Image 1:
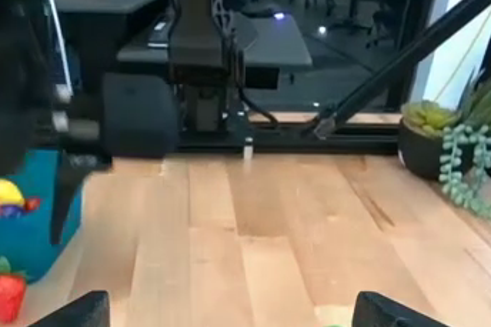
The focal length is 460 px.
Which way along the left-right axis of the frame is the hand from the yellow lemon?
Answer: right
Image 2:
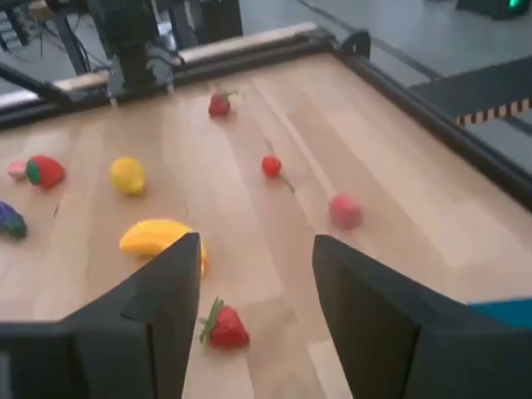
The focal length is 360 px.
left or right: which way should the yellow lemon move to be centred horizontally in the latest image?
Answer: right
